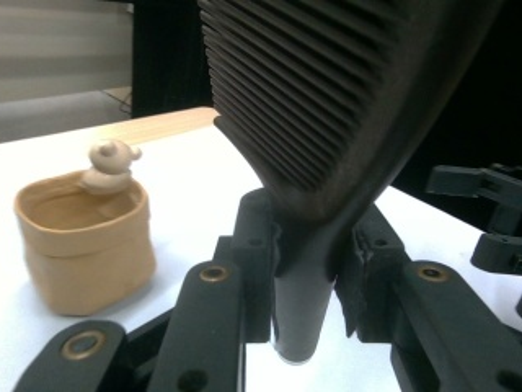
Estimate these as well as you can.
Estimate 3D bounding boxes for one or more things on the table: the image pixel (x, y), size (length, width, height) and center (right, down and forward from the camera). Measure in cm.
- beige cup: [85, 252], [7.4, 6.6, 7.7], [-11.7, 3.4, 24.5] cm

